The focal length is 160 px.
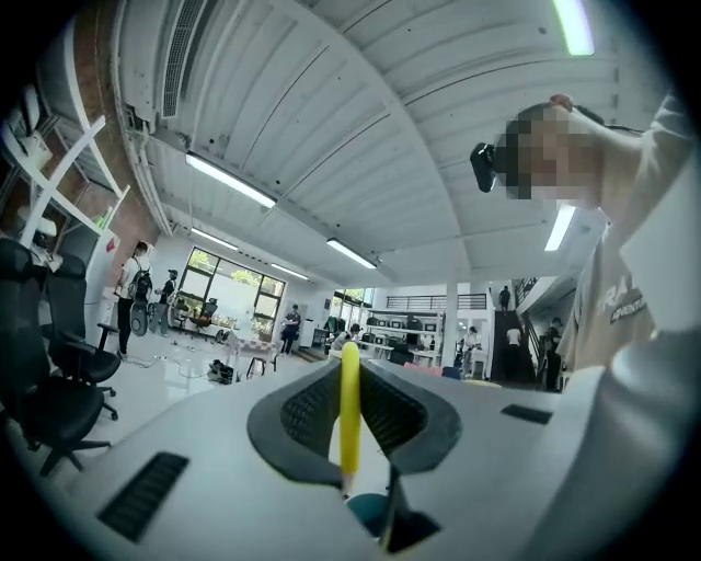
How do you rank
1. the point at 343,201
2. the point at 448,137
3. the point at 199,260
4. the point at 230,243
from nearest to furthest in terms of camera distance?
1. the point at 448,137
2. the point at 343,201
3. the point at 230,243
4. the point at 199,260

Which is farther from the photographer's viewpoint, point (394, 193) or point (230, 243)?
point (230, 243)

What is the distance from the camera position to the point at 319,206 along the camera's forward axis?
7.806 ft

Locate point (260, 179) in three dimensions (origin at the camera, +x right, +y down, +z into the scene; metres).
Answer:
(-1.245, -1.398, 1.942)

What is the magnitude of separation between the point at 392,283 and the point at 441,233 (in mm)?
2282

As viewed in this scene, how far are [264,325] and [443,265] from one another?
5.156 m

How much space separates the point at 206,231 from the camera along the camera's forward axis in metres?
3.332

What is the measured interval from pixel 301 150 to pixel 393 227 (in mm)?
1699

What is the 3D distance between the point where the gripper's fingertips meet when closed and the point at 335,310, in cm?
522.2

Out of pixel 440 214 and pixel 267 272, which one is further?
pixel 267 272

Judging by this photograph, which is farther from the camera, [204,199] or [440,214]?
[204,199]

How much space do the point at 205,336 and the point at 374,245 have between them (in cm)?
544.3

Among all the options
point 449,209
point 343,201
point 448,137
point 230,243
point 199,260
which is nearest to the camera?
point 448,137

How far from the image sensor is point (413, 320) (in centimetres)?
352.2

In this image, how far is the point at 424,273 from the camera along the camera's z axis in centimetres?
393.5

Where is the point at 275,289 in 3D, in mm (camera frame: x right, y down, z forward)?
(-2313, 329, 4920)

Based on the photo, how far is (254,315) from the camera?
179.28 inches

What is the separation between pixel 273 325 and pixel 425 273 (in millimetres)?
4611

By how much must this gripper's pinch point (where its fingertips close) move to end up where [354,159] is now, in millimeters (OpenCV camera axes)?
(43, -1334, 1433)

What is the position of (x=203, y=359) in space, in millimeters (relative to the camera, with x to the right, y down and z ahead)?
(-2896, 1601, 2453)

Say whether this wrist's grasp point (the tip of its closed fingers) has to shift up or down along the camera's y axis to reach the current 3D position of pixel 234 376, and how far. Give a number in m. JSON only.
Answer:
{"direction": "down", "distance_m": 1.410}

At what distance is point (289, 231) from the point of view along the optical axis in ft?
10.400

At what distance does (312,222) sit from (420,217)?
1.676 metres

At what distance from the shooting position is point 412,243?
2.869m

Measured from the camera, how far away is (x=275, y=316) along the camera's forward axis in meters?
4.790

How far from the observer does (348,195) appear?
2082 mm

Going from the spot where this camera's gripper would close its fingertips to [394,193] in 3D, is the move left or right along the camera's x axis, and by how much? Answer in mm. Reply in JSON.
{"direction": "right", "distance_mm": 554}
